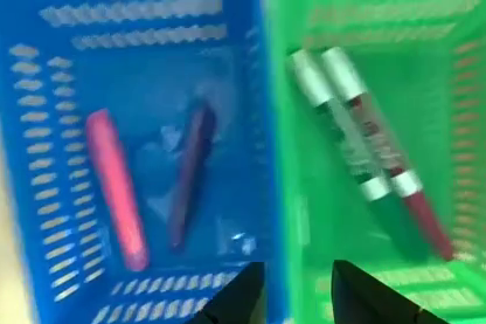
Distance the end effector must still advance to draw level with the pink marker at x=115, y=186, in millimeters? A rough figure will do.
Roughly 101 millimetres ahead of the tips.
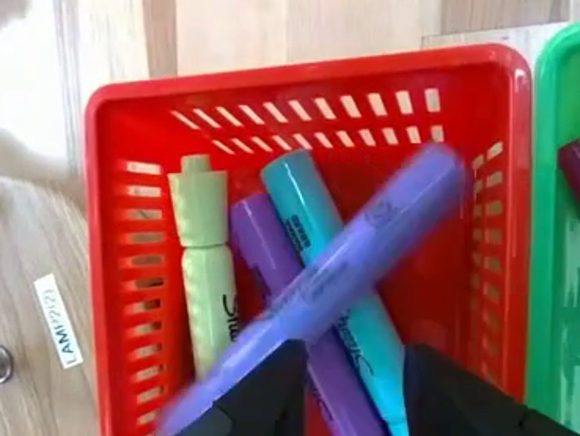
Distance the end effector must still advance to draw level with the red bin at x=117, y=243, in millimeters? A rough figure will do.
Roughly 46 millimetres ahead of the tips.
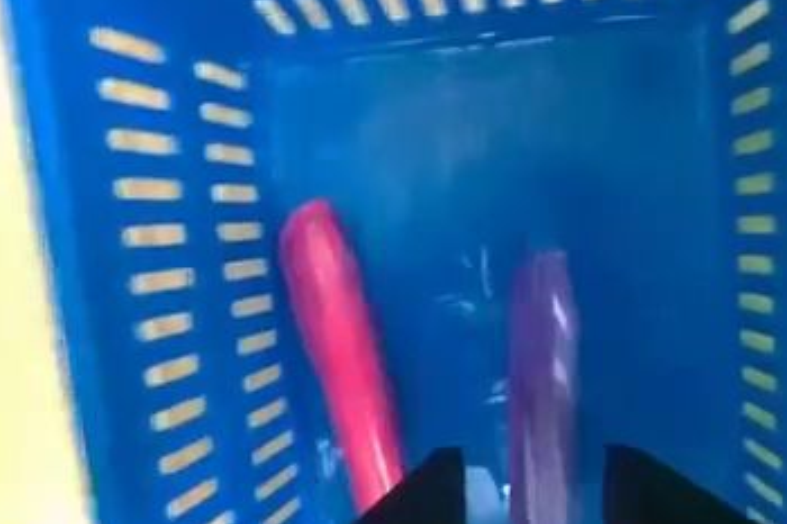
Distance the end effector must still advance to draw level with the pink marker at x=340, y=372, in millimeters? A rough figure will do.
Roughly 37 millimetres ahead of the tips.
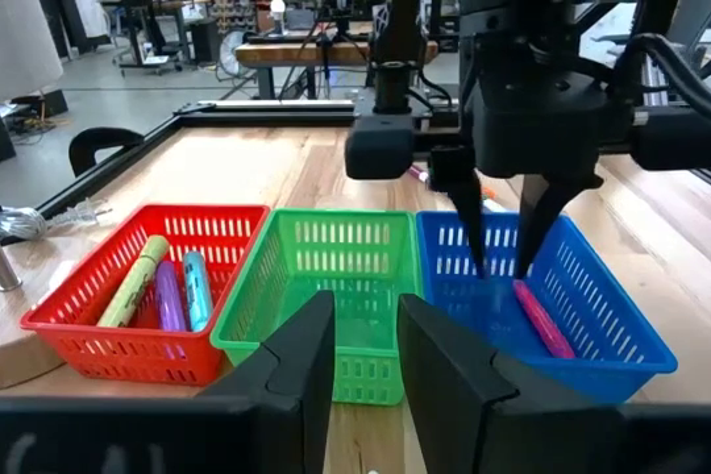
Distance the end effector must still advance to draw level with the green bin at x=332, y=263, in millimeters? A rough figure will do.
Roughly 234 millimetres ahead of the tips.
